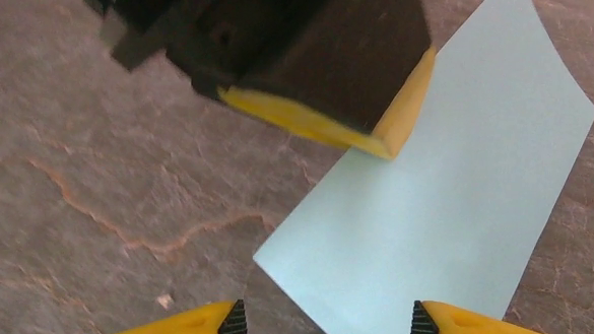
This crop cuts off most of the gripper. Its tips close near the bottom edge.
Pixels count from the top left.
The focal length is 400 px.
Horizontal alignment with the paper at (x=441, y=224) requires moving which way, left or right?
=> right
